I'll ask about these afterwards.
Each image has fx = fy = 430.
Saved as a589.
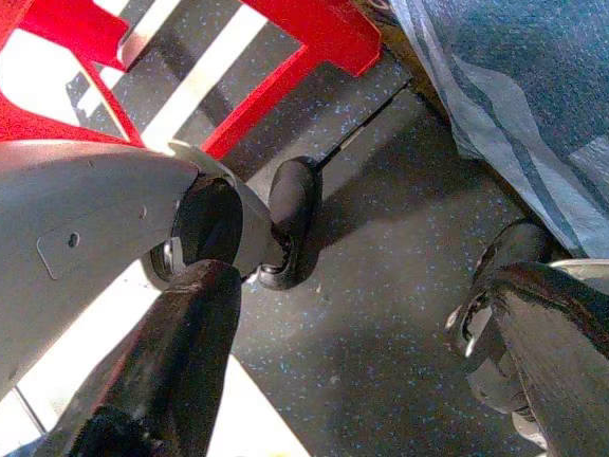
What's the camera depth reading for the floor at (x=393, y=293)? 24.4 inches.
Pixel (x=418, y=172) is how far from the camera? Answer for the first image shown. 23.3 inches.
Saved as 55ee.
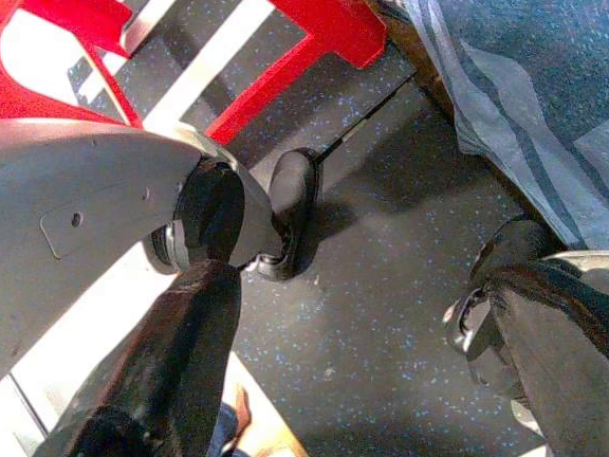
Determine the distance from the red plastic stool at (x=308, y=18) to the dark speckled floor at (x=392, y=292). 15.0 inches.
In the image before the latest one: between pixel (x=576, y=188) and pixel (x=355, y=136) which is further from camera Pixel (x=355, y=136).
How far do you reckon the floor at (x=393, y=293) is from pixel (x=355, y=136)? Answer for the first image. 9.2 inches.
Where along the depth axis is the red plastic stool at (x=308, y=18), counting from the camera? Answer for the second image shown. 17.9 inches.
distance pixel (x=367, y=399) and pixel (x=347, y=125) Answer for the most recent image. 16.4 inches.
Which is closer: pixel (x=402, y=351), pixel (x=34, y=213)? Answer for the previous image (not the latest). Pixel (x=34, y=213).
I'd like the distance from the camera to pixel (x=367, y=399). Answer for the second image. 25.9 inches.
